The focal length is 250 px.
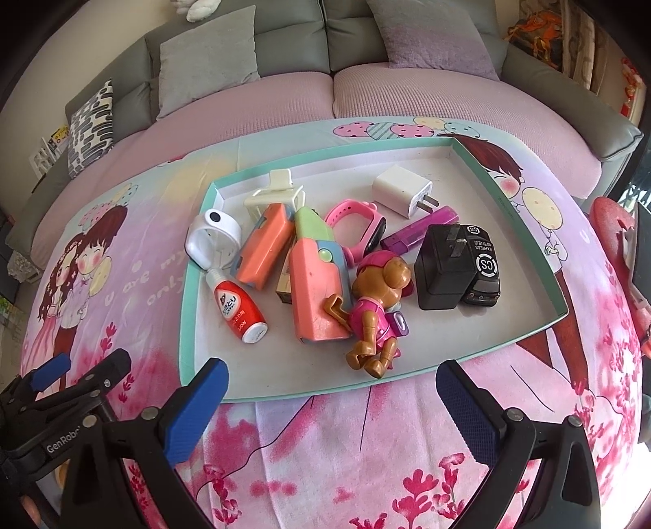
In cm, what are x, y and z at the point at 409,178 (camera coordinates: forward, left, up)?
(20.6, -7.2, 10.0)

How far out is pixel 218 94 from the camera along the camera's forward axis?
55.4cm

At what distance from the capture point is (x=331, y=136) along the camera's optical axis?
30.6cm

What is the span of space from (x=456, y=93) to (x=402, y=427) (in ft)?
2.064

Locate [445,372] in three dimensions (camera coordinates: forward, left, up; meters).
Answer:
(0.097, -0.050, -0.037)

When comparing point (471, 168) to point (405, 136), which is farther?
point (405, 136)

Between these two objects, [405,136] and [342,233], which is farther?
[405,136]

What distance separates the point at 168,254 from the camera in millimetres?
247

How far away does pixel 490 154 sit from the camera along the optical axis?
0.824ft

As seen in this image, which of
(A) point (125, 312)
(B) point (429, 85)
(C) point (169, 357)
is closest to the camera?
(C) point (169, 357)

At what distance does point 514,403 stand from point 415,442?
0.259 ft

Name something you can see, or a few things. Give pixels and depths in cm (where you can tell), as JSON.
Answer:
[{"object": "white hair clip", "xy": [277, 193], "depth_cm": 21.4}, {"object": "white charger", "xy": [402, 191], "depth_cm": 19.8}, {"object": "pink watch", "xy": [358, 232]}, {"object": "white watch", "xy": [211, 240], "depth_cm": 18.6}, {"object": "grey sofa", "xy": [285, 36]}, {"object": "shallow teal-rimmed tray", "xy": [521, 278], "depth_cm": 17.2}]

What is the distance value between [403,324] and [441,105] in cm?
47.7

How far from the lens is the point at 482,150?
256mm

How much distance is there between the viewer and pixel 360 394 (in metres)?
0.157

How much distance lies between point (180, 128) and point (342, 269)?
0.633m

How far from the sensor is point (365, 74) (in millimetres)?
507

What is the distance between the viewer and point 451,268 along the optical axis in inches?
5.32
